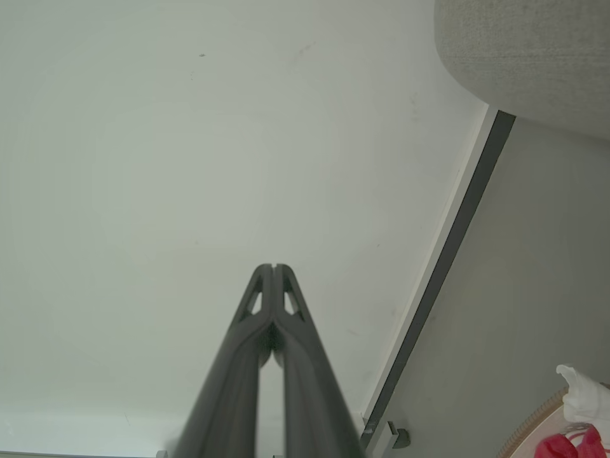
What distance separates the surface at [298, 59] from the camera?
0.536 meters
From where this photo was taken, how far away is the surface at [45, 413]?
0.846 meters
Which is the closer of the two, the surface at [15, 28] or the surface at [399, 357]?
the surface at [15, 28]
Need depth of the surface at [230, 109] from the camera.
0.555 meters
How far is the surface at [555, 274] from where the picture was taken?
0.527 meters
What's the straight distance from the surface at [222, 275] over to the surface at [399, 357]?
0.571 meters
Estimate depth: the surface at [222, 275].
0.709 meters
